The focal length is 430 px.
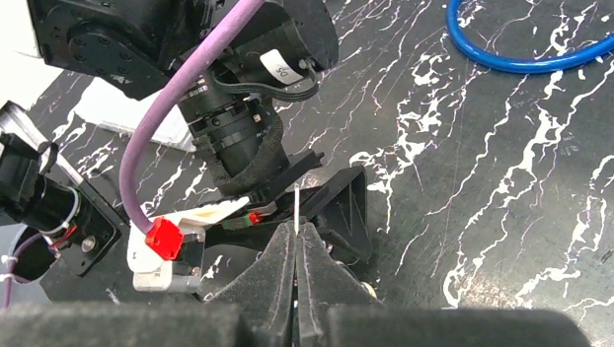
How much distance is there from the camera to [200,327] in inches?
1.28

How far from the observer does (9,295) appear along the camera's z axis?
0.525m

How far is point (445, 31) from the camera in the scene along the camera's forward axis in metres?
0.468

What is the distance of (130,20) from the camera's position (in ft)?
0.735

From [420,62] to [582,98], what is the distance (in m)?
0.157

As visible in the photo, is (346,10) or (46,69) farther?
(46,69)

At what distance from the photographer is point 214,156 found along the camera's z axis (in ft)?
0.964

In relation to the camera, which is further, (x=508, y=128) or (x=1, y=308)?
(x=1, y=308)

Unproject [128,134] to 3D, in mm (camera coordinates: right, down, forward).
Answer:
(-237, -52, 565)

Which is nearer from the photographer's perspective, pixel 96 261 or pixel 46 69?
pixel 96 261

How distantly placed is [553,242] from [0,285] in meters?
0.632

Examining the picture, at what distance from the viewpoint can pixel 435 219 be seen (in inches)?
14.89

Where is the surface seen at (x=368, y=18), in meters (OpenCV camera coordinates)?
(0.074, -0.188, 0.518)

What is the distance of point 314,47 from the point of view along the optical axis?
0.246 meters

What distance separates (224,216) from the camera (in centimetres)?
27.2

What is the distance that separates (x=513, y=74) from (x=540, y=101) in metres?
0.039

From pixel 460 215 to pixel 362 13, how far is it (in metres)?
0.286
